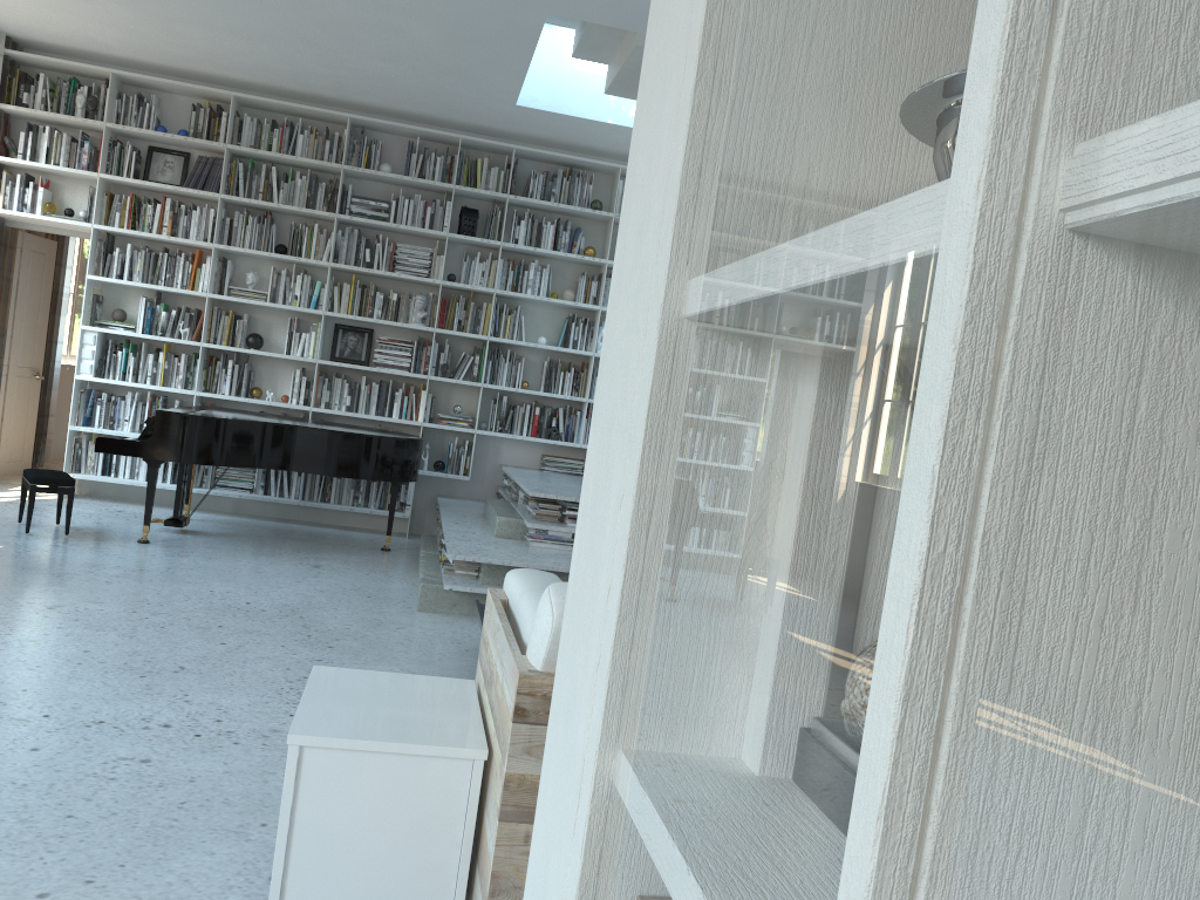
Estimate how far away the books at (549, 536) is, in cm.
626.4
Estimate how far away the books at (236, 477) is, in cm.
802.7
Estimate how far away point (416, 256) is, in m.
8.13
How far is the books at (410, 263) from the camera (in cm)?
813.9
